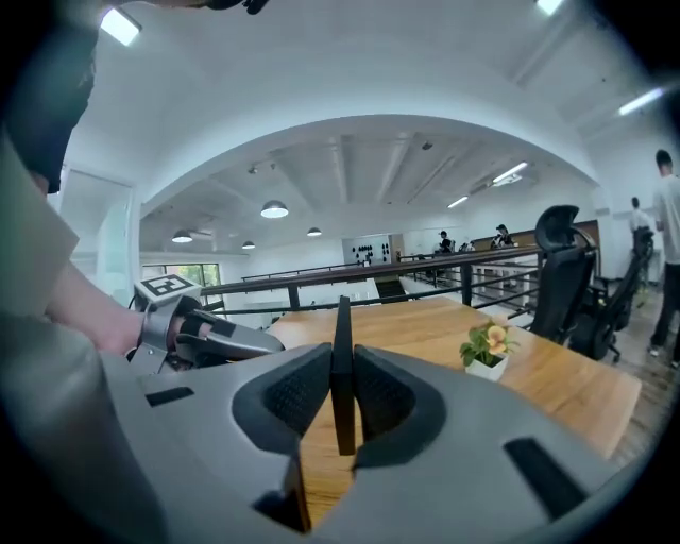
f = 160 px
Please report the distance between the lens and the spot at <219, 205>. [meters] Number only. 3.627
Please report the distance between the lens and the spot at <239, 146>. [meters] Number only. 1.006
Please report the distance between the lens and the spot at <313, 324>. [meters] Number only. 0.735
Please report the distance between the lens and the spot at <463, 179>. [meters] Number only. 3.716
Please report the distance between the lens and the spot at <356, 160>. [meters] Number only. 3.316
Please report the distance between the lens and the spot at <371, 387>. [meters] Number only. 0.078
